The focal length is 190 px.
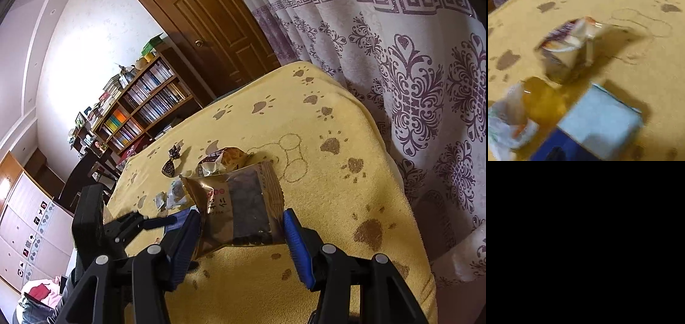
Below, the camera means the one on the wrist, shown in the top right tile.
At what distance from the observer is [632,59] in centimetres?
19.8

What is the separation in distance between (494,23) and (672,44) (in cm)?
34.5

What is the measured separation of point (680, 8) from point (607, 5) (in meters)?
0.117

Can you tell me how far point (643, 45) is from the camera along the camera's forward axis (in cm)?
20.9

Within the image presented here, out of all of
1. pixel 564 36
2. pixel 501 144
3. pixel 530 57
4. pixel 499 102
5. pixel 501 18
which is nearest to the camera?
pixel 501 144

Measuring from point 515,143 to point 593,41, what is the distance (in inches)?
4.41

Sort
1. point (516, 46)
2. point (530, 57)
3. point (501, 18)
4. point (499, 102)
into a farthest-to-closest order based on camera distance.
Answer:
point (501, 18)
point (516, 46)
point (530, 57)
point (499, 102)

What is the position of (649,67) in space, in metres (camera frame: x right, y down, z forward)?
(0.065, -0.013, 0.185)

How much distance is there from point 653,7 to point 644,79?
147 mm

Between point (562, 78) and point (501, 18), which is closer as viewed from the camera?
point (562, 78)

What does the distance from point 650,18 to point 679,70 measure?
10.3 centimetres

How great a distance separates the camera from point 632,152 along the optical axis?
13.5 cm

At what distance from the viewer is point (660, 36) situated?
0.703ft

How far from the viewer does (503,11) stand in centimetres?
38.2

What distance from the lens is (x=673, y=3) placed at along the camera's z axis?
0.262 meters

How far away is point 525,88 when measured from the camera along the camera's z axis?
149 mm

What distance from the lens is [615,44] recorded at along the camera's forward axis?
0.220m

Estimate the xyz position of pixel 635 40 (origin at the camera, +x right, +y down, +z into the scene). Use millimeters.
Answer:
(57, -48, 217)

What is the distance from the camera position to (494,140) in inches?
5.27

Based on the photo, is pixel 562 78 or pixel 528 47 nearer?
pixel 562 78

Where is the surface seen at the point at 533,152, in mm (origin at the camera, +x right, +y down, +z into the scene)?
(-50, 61, 155)

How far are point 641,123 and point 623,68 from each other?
67mm
